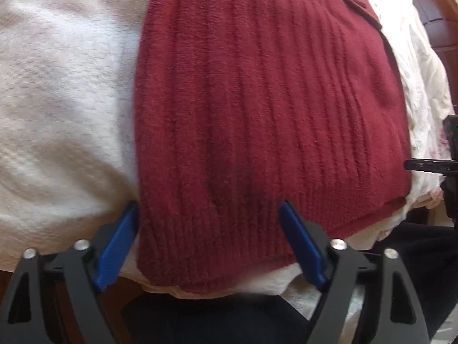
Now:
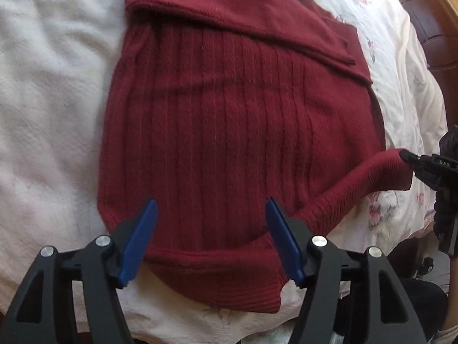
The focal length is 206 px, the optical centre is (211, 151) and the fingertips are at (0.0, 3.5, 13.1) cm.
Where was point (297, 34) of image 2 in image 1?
out of view
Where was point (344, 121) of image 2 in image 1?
[364, 42]
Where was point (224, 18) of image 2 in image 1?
out of view
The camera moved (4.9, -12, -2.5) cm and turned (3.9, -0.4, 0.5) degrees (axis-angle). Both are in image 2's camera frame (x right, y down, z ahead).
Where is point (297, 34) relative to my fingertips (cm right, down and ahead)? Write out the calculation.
Same point in image 1: out of view, so can't triangulate
Depth: about 24.3 cm
Right of the camera: about 12.3 cm
Down from the camera: about -16.8 cm
From the fingertips = (right, down, depth) - fingertips = (12.3, -16.8, 24.3) - (0.0, 3.5, 13.1) = (12.3, -20.3, 11.2) cm
Would the fingertips close on that exact spot? no
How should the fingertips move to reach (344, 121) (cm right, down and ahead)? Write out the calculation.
Same point in image 1: (364, 42)
Lens distortion: too large to triangulate
Depth: about 27.2 cm
Right of the camera: about 20.9 cm
Down from the camera: about -4.6 cm
From the fingertips = (right, down, depth) - fingertips = (20.9, -4.6, 27.2) - (0.0, 3.5, 13.1) = (20.9, -8.1, 14.1) cm
Would the fingertips close on that exact spot? no
